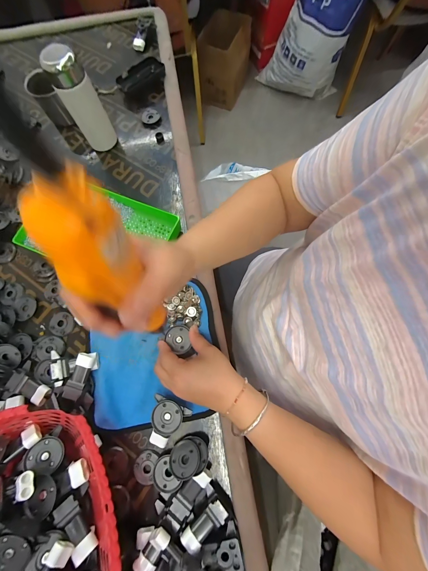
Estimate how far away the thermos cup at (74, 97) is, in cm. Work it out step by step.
Opposite edges: (47, 45), (110, 149)
Actual size ≈ 21.4 cm
Size in pixels = √((110 − 47)² + (149 − 45)²) = 122 px
Focal length ≈ 220 px
Depth = focal length × actual size / size in pixels = 220 × 21.4 / 122 = 38.6 cm
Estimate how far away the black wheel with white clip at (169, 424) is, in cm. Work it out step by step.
Opposite edges: (174, 401), (151, 444)
Actual size ≈ 6.9 cm
Size in pixels = √((174 − 151)² + (444 − 401)²) = 49 px
Depth = focal length × actual size / size in pixels = 220 × 6.9 / 49 = 31.0 cm
